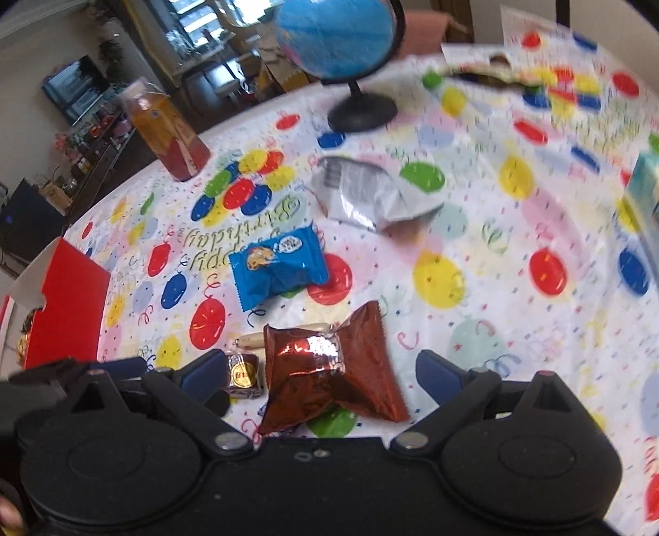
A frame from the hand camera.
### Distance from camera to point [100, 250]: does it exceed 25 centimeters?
yes

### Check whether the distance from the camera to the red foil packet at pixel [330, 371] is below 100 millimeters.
no

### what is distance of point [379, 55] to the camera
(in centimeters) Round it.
27 centimeters

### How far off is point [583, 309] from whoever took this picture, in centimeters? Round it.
17 centimeters

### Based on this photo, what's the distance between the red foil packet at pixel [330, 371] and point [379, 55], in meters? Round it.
0.33 meters

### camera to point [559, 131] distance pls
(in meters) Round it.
0.25 meters

